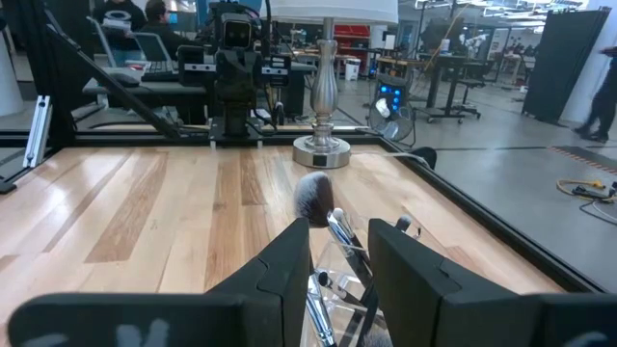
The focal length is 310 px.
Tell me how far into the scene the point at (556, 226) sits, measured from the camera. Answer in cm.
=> 214.5
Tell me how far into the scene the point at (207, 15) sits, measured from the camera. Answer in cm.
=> 54.2
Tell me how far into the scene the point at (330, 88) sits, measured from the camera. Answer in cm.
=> 63.0
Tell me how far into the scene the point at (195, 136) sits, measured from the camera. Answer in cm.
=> 71.6
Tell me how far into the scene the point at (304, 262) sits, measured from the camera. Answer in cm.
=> 8.4
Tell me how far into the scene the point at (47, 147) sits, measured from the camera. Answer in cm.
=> 62.3
